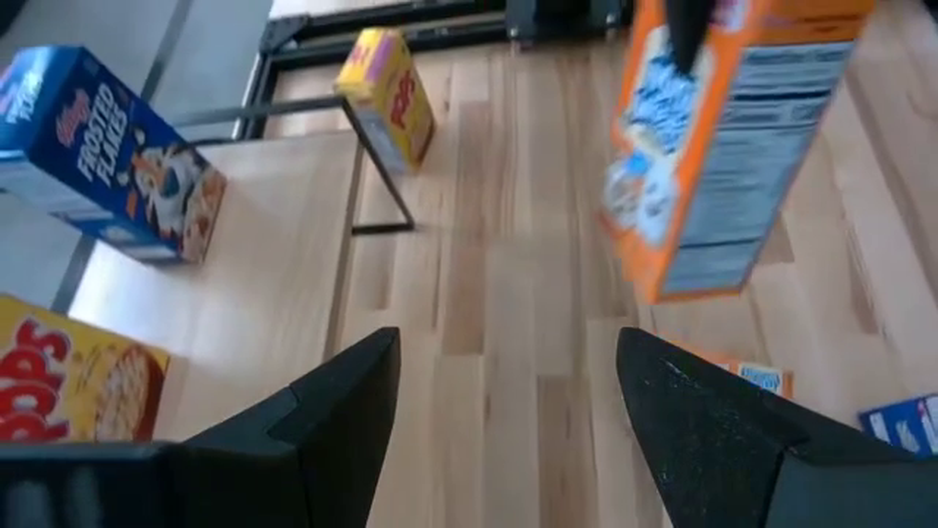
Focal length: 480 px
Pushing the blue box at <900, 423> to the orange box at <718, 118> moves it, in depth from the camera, closer
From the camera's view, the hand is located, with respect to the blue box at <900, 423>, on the left.
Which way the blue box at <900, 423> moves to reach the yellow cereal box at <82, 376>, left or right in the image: left.
